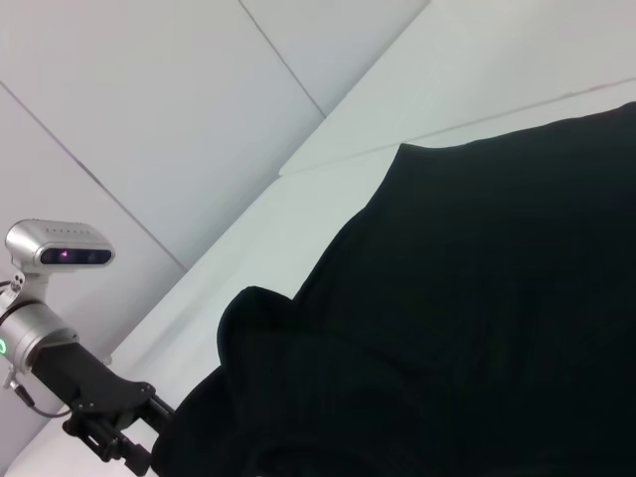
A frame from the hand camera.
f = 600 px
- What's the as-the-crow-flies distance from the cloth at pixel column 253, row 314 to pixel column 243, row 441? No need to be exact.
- 121 mm.
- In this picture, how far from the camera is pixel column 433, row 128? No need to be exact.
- 733 mm.
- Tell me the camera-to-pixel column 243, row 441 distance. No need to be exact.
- 456 mm.
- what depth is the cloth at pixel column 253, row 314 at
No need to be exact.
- 542 mm.
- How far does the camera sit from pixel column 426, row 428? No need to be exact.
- 361 mm.
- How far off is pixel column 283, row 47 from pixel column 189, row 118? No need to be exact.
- 227 mm.
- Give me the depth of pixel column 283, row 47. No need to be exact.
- 1089 mm.
